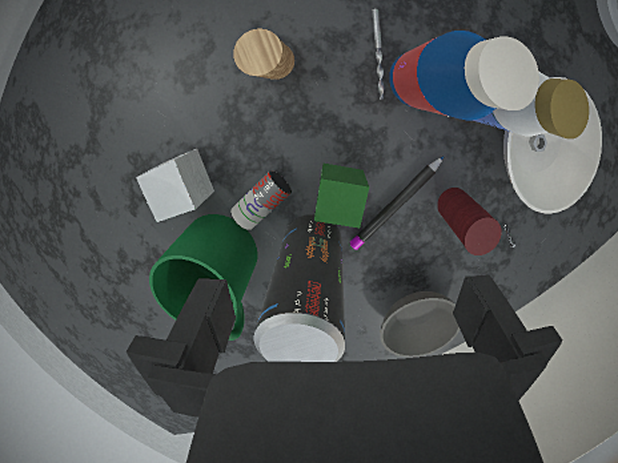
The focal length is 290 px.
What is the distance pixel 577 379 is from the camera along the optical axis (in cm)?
30.2

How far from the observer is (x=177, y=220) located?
27.6 cm

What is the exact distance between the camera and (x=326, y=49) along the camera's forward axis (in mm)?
196

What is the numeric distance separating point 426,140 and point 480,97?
0.134 m

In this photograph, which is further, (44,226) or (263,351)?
(44,226)

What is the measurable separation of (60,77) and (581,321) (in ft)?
2.938

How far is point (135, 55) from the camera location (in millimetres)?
200

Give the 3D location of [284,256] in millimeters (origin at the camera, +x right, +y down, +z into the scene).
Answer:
(-18, 18, 206)

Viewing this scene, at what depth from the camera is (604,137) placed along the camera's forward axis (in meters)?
0.188

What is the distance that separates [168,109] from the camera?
225 millimetres

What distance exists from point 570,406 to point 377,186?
508 mm

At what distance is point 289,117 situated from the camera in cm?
22.4

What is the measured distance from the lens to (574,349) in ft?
1.132

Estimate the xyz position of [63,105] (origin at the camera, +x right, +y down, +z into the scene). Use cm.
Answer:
(-27.8, -14.0, 22.2)

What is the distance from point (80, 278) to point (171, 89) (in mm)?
318

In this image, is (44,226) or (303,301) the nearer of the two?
(303,301)

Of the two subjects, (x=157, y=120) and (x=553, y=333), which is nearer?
(x=553, y=333)
